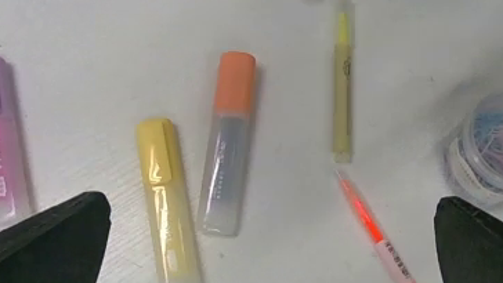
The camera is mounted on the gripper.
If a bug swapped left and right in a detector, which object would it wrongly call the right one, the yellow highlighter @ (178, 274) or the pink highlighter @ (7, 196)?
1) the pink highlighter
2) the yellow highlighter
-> 1
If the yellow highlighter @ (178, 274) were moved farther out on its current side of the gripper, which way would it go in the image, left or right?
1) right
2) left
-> 2
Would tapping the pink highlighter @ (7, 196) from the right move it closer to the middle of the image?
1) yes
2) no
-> 2
